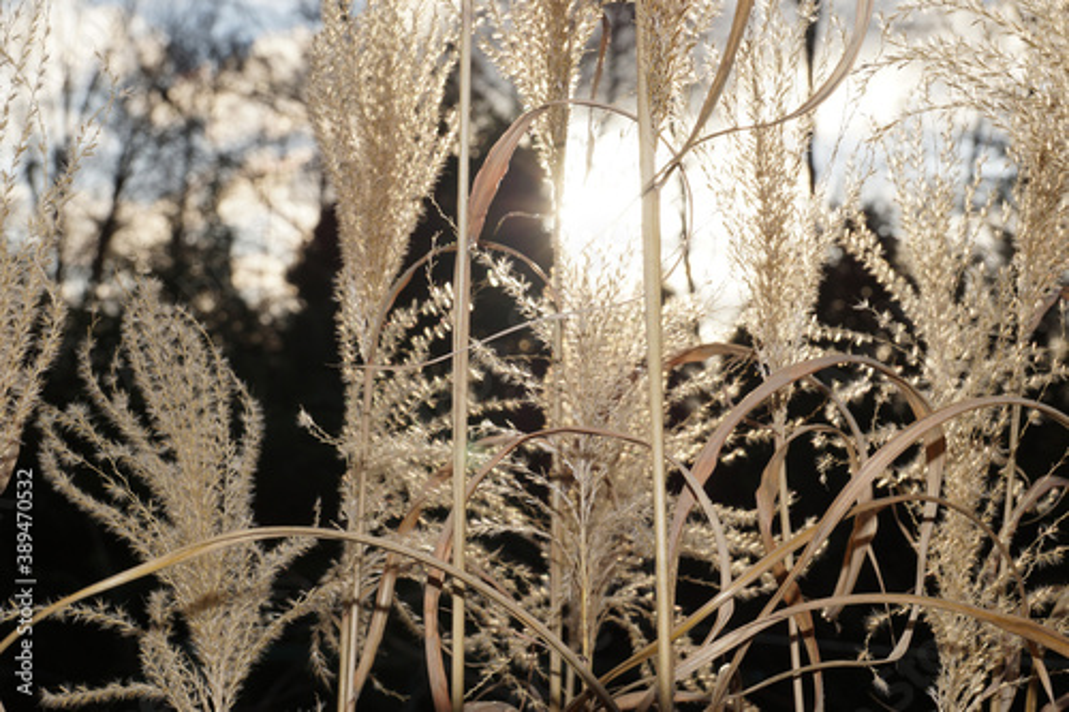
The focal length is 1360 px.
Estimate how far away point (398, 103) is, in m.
0.987
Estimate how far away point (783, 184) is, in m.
0.951
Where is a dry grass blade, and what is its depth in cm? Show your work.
Position in the image: (760, 398)
Edges: (676, 505), (875, 360)
Size in pixels = sqrt((875 - 676)**2 + (505 - 360)**2) = 246 px
Real size ~ 13.7 cm
Depth = focal length * real size / size in pixels = 1360 * 13.7 / 246 = 75.7 cm
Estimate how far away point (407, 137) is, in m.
0.984
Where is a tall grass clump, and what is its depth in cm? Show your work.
Position in the image: (169, 501)
Edges: (140, 287), (204, 706)
Size in pixels = sqrt((204 - 140)**2 + (706 - 287)**2) = 424 px
Real size ~ 31.5 cm
Depth = focal length * real size / size in pixels = 1360 * 31.5 / 424 = 101.0 cm
